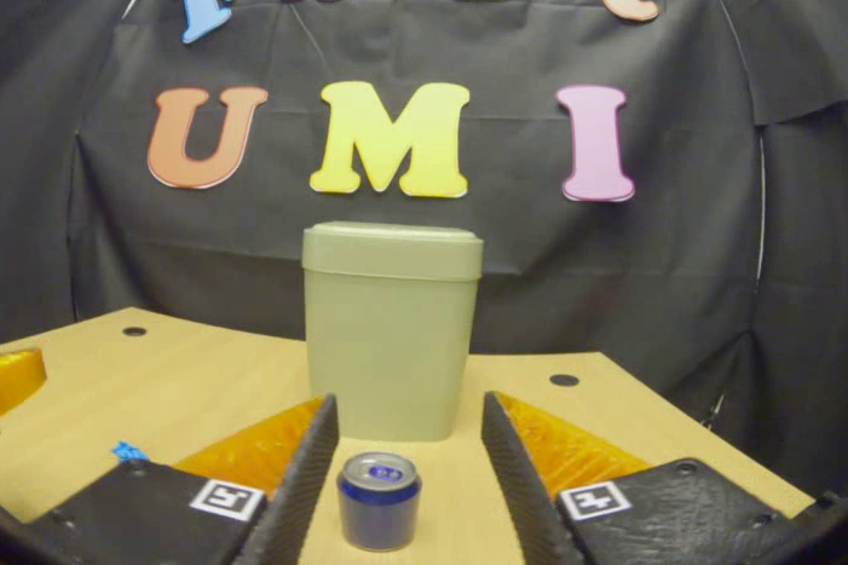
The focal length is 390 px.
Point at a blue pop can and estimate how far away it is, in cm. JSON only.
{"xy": [379, 501], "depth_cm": 18.0}
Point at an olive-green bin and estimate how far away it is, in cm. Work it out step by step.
Pixel: (390, 329)
Endpoints: (305, 328), (471, 337)
Span in the image = sqrt((471 - 305)**2 + (337 - 328)**2) = 166 px
Actual span ~ 19.0 cm
Distance = focal length * actual span / span in the image = 390 * 19.0 / 166 = 44.6 cm
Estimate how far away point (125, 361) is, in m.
0.513
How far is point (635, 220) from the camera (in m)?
0.763
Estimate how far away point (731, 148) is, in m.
0.710
